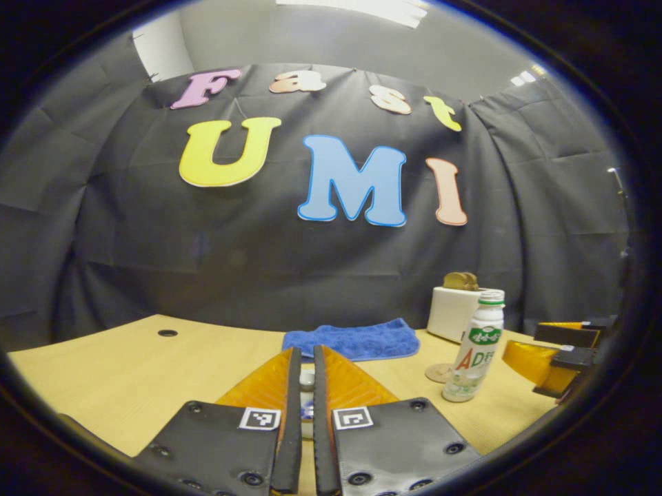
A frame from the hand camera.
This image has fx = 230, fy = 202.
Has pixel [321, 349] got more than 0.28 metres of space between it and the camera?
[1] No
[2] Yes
1

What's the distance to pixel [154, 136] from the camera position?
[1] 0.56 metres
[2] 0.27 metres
1

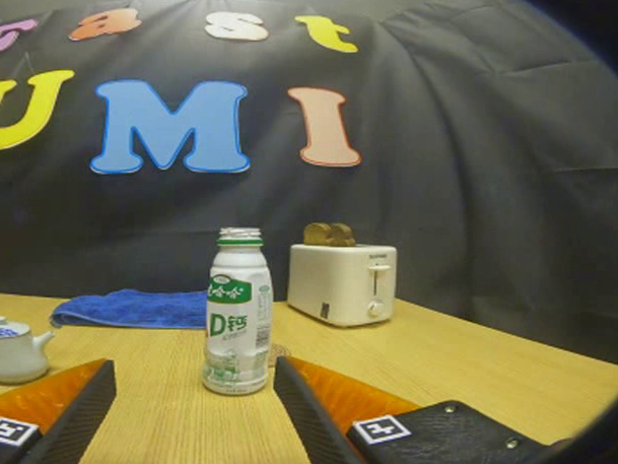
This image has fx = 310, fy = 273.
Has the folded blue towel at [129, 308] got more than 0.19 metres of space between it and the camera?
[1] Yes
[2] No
1

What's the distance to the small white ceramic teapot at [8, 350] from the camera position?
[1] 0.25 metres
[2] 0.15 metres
2

